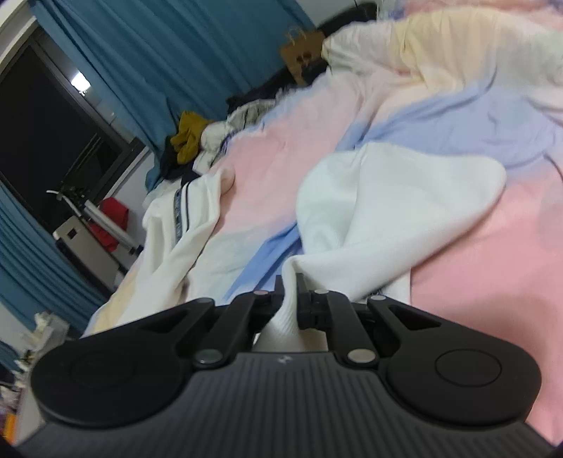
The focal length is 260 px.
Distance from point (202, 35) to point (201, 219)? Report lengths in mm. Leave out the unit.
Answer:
1451
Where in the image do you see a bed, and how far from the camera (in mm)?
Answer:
(493, 282), 139 millimetres
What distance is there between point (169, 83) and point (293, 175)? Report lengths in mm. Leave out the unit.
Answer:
1377
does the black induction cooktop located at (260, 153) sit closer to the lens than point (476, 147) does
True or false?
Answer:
can't see any black induction cooktop
